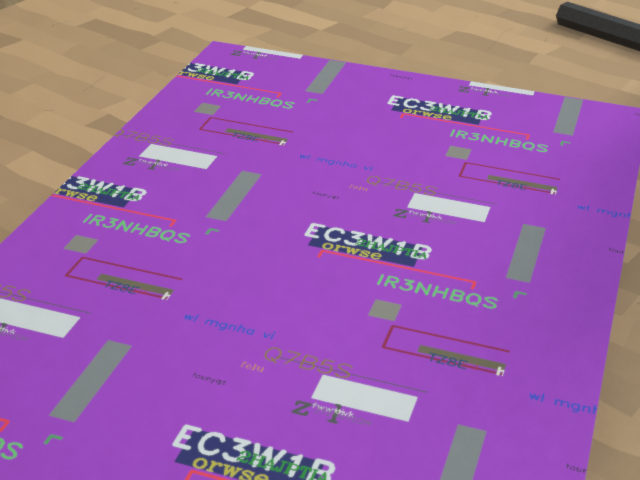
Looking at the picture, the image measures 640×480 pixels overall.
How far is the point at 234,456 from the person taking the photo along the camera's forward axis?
207 mm

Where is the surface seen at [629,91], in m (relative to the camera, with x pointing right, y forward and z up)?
(0.111, 0.384, 0.053)

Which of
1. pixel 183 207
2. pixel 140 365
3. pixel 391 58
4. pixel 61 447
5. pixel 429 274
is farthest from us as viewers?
pixel 391 58

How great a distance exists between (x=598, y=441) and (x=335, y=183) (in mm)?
101

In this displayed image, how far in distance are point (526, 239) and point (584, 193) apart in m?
0.030

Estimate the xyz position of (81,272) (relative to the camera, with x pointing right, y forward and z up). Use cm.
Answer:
(-5.7, 25.7, -0.8)

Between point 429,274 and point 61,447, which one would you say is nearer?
point 61,447

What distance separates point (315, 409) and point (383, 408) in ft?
0.046

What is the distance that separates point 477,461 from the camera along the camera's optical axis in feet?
0.681

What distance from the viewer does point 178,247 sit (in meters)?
0.266

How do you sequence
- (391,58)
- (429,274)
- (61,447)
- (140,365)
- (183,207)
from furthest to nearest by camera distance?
(391,58) > (183,207) > (429,274) > (140,365) > (61,447)

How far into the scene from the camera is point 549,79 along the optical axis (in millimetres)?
391

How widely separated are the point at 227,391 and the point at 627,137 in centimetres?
15.9

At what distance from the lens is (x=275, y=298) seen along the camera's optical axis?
0.250 meters

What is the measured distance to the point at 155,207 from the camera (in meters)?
0.282

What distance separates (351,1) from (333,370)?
0.841 feet

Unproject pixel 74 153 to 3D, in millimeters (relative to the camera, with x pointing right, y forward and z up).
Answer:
(-78, 339, 27)

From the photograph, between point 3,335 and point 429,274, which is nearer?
point 3,335

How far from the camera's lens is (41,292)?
0.250m

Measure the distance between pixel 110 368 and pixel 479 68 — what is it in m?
0.219

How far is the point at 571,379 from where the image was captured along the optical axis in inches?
8.97

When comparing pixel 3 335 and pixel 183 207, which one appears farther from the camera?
pixel 183 207

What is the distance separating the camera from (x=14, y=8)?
1.435 ft
